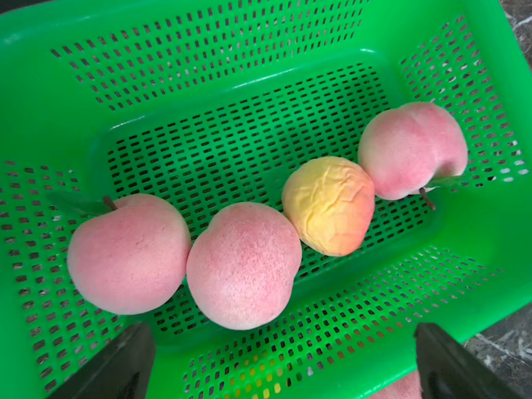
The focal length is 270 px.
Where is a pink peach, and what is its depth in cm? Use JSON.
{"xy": [243, 266], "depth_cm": 17.3}
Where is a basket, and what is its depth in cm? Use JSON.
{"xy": [528, 213], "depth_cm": 20.9}
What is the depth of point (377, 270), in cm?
24.9
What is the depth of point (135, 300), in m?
0.168
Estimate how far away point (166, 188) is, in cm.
24.5
